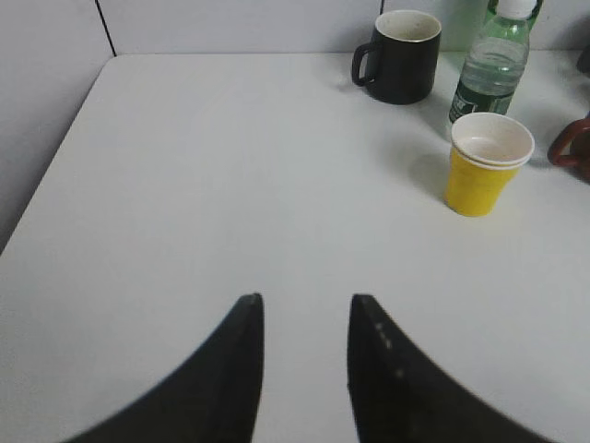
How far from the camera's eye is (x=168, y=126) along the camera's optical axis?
1.814 feet

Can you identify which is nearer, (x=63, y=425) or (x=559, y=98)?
(x=63, y=425)

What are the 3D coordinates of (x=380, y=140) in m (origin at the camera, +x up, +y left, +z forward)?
(0.077, -0.100, 0.534)

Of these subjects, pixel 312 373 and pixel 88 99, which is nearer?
pixel 312 373

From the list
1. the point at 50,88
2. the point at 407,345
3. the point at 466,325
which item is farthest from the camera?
the point at 50,88

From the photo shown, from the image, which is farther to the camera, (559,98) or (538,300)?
(559,98)

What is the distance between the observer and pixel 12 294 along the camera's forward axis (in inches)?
15.57

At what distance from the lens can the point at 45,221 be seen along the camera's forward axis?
0.451 m

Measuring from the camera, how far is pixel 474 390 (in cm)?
33.5

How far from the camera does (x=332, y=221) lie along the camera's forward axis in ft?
1.472

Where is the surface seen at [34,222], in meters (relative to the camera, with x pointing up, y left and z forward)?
(-0.017, 0.257, 0.451)

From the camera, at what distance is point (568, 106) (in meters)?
0.575

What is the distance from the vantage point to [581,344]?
359mm

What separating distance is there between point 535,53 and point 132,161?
22.75 inches

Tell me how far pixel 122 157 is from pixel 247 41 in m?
0.261

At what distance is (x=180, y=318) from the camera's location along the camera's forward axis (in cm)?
37.8

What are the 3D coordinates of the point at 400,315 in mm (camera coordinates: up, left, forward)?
(-91, -88, 378)

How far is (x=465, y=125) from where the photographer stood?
0.436 m

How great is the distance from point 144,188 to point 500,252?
359 millimetres

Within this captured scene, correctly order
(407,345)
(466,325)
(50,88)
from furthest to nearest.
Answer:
1. (50,88)
2. (466,325)
3. (407,345)

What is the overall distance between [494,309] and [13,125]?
0.539 metres

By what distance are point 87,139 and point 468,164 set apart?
0.422 metres

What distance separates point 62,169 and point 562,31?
2.262 ft
